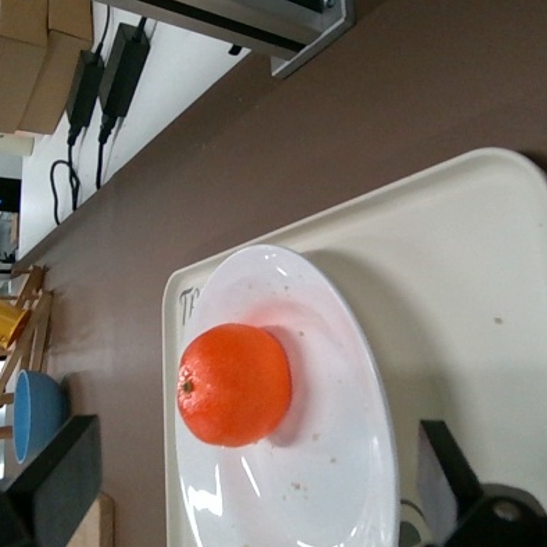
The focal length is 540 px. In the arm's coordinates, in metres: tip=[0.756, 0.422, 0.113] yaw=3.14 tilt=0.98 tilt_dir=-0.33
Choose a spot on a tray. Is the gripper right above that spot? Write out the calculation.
Tray: pixel (449, 261)
Going straight down, the gripper lands at: (483, 395)
Offset right in the image ≈ -0.013 m
Offset up in the image ≈ 0.059 m
Image right, in the arm's axes = (cos(yaw), sin(yaw)) = (cos(3.14), sin(3.14)) = (-1.000, 0.002)
Image up, in the arm's axes = (-sin(yaw), cos(yaw)) = (-0.002, -1.000)
Move = offset right · image right + offset up · image up = -0.013 · (-1.000, 0.002) + 0.059 · (-0.002, -1.000) = (0.013, -0.059) m
New position = tip + move = (0.756, 0.422) + (0.013, -0.059) = (0.769, 0.363) m
Distance to move = √(0.013² + (-0.059)²) = 0.060 m
Lined up (within 0.02 m)? 0.060 ≥ 0.02, so no
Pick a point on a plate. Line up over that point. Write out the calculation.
Plate: pixel (306, 496)
Going straight down, the gripper lands at: (483, 395)
Offset right in the image ≈ -0.128 m
Offset up in the image ≈ -0.072 m
Image right, in the arm's axes = (cos(yaw), sin(yaw)) = (cos(3.14), sin(3.14)) = (-1.000, 0.002)
Image up, in the arm's axes = (-sin(yaw), cos(yaw)) = (-0.002, -1.000)
Move = offset right · image right + offset up · image up = -0.128 · (-1.000, 0.002) + (-0.072) · (-0.002, -1.000) = (0.128, 0.072) m
New position = tip + move = (0.756, 0.422) + (0.128, 0.072) = (0.884, 0.494) m
Distance to move = √(0.128² + 0.072²) = 0.147 m
Lined up to begin with (within 0.02 m)? 0.147 ≥ 0.02, so no
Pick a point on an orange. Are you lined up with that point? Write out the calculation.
Orange: pixel (235, 385)
Going straight down, the gripper lands at: (483, 395)
Offset right in the image ≈ -0.122 m
Offset up in the image ≈ -0.002 m
Image right, in the arm's axes = (cos(yaw), sin(yaw)) = (cos(3.14), sin(3.14)) = (-1.000, 0.002)
Image up, in the arm's axes = (-sin(yaw), cos(yaw)) = (-0.002, -1.000)
Move = offset right · image right + offset up · image up = -0.122 · (-1.000, 0.002) + (-0.002) · (-0.002, -1.000) = (0.122, 0.002) m
New position = tip + move = (0.756, 0.422) + (0.122, 0.002) = (0.878, 0.424) m
Distance to move = √(0.122² + 0.002²) = 0.122 m
Lined up (within 0.02 m)? 0.122 ≥ 0.02, so no
